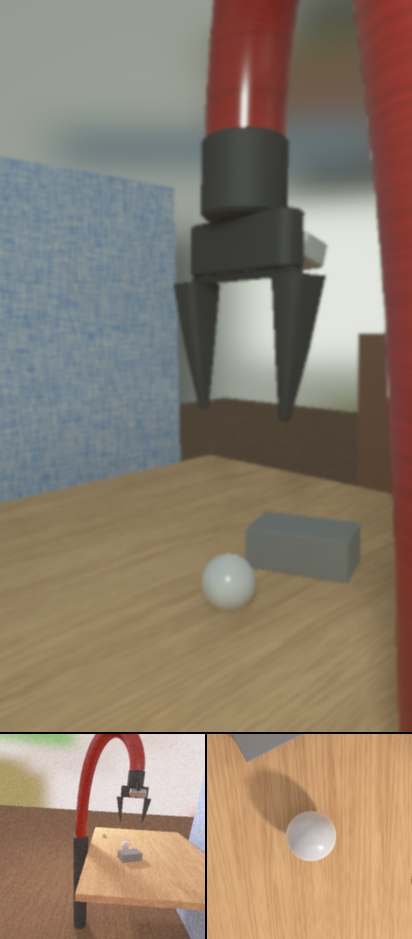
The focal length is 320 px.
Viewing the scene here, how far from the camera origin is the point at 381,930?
1.118 ft

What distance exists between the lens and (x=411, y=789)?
0.290 meters

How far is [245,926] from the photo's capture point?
12.84 inches

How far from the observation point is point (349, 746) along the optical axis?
10.69 inches

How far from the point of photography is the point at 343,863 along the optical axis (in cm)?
31.0

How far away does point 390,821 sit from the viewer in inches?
11.76

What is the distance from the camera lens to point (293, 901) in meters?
0.320
